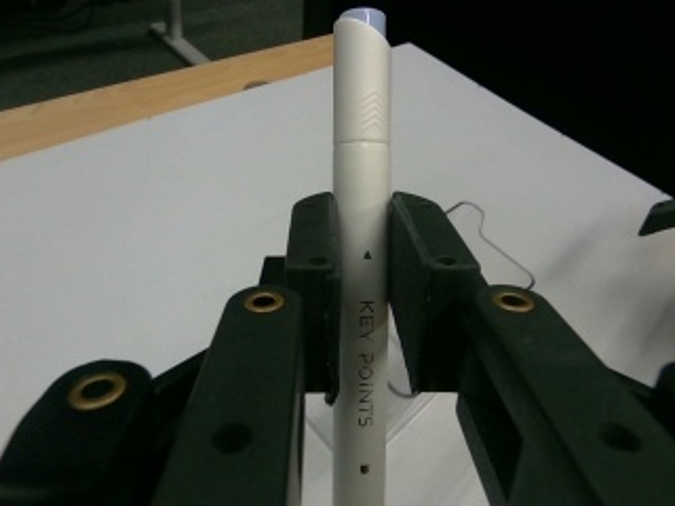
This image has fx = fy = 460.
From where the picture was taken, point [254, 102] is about 488 mm away.
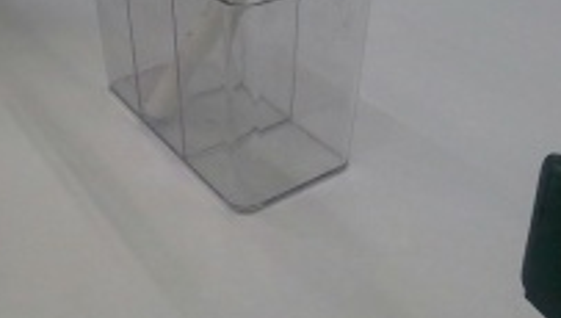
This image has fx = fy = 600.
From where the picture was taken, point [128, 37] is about 257 mm away.
